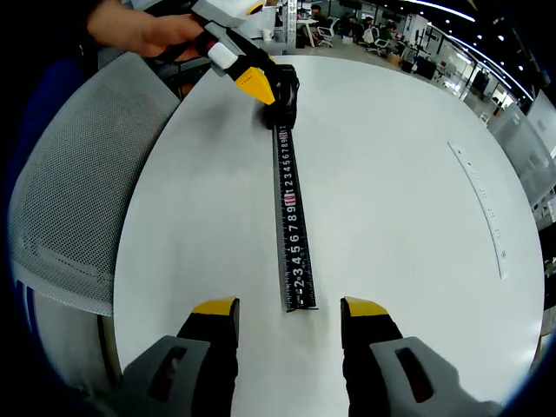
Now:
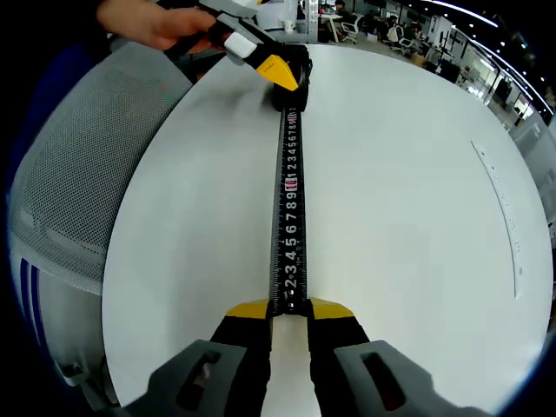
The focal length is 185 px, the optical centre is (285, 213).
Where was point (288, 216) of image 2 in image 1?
[291, 227]
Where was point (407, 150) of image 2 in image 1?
[388, 156]
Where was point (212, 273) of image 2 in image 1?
[225, 284]
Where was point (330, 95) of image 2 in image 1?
[314, 109]
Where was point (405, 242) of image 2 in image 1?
[391, 240]
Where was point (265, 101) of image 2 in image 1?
[255, 119]
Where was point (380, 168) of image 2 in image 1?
[364, 176]
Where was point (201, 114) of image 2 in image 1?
[192, 133]
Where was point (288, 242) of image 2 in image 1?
[293, 250]
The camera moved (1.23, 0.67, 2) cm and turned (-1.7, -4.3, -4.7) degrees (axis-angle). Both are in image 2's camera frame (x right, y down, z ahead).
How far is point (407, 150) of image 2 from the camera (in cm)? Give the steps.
In image 1: (388, 156)
Lens distortion: too large to triangulate
Depth by eye ~ 18.4 cm
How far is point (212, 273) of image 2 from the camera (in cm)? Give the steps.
In image 1: (225, 284)
Lens distortion: too large to triangulate
Depth by eye ~ 13.9 cm
